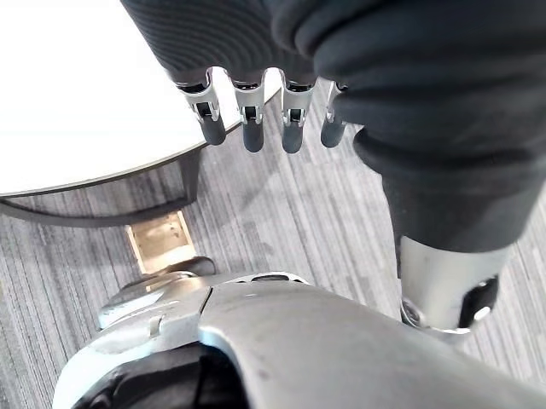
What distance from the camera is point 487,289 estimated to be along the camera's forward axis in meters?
0.074

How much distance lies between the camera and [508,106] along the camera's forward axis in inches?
1.89

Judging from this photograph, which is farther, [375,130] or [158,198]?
[158,198]

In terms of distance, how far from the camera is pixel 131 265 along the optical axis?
580 mm

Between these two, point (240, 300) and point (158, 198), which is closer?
point (240, 300)

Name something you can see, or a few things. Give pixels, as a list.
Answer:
- white round table [77,102]

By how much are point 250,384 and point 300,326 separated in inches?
1.00

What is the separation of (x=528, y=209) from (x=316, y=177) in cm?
66.7

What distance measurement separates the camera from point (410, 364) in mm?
71

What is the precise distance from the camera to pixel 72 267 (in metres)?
0.562

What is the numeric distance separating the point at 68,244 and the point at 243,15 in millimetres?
680

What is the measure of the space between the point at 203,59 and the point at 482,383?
0.425 feet

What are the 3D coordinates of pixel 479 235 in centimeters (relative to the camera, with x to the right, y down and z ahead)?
(4.9, 0.6, 6.4)

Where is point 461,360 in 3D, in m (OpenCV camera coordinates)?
(0.054, 0.044, 0.077)

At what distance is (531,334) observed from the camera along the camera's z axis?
0.814m

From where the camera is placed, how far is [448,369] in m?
0.070

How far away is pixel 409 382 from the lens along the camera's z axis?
6.6cm

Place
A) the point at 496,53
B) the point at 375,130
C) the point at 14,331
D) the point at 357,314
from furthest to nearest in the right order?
the point at 14,331 > the point at 357,314 > the point at 375,130 > the point at 496,53
